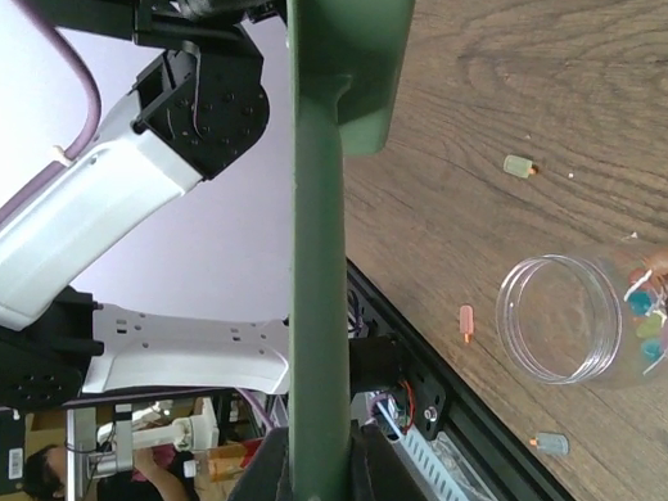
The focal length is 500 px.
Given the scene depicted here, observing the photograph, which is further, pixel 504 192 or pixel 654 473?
pixel 504 192

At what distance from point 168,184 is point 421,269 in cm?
32.1

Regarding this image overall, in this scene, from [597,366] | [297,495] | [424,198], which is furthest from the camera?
[424,198]

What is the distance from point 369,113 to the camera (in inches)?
5.21

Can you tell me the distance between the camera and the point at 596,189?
0.363 m

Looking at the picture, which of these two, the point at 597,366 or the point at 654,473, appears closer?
the point at 597,366

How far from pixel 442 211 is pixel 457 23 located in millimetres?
185

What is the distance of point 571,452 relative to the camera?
0.377 meters

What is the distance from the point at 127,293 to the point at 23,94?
0.307m

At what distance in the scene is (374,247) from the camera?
0.656m

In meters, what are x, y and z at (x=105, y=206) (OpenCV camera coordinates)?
(-0.148, -0.029, 0.319)

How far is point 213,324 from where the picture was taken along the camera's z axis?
0.478 metres

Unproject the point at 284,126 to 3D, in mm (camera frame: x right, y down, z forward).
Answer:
(-72, -179, 732)

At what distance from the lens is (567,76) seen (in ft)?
1.273

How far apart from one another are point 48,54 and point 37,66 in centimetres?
1.8

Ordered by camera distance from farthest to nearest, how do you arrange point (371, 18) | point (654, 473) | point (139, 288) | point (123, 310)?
point (139, 288), point (123, 310), point (654, 473), point (371, 18)

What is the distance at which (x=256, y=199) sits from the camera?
2.520 feet

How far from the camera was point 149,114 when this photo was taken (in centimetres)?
28.6

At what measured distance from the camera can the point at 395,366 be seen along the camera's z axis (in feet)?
1.849

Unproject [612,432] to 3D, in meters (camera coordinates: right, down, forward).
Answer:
(0.193, 0.126, 0.347)

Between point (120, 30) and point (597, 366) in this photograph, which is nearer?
point (597, 366)

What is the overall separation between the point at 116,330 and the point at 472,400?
1.087 ft

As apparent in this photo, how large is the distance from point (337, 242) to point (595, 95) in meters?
0.354
